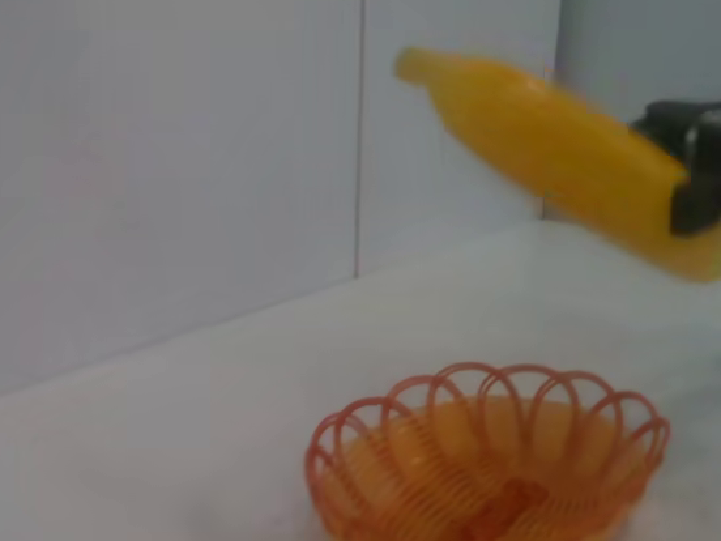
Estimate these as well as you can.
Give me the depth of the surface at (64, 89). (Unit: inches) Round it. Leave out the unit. 18
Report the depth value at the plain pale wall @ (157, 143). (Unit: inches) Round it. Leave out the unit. 20
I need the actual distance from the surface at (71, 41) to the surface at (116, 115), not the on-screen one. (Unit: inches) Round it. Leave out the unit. 2
